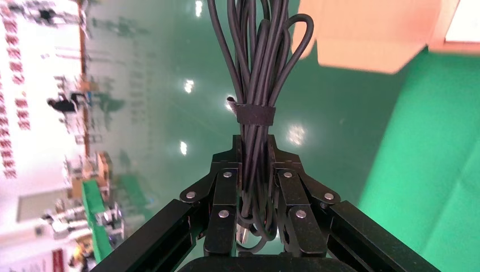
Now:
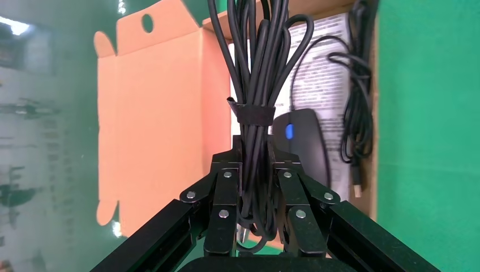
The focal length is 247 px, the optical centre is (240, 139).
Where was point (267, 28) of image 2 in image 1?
moved
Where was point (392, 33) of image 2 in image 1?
out of view
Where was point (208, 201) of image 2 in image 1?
on the gripper
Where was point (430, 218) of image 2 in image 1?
out of view
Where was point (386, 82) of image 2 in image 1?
out of view
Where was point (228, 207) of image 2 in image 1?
on the gripper
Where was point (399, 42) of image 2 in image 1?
out of view
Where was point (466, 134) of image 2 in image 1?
out of view
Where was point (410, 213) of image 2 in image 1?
out of view
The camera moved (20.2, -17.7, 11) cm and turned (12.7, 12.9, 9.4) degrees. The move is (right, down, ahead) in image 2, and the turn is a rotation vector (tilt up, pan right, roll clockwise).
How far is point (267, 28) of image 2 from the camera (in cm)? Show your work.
In image 1: it moved, so can't triangulate
Depth by eye ≈ 12.9 cm
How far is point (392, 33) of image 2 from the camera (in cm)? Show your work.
In image 1: out of view, so can't triangulate
Depth by eye ≈ 19.3 cm
